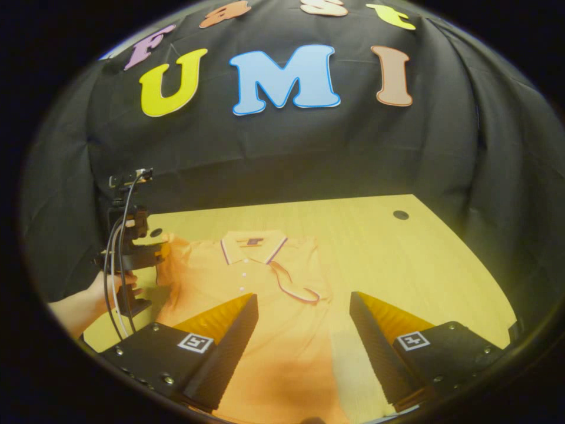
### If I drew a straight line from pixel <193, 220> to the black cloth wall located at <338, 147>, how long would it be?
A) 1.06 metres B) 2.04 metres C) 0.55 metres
C

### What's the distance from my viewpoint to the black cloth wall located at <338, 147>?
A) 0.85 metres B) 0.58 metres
B

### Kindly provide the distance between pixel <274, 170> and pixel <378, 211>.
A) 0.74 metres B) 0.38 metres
B

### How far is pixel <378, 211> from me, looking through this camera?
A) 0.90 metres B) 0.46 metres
B

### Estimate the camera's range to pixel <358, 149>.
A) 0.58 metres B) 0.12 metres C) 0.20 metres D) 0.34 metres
A

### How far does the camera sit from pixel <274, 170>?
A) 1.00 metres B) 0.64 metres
B

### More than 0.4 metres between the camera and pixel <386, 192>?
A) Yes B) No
A

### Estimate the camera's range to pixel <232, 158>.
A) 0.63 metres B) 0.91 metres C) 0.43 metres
A

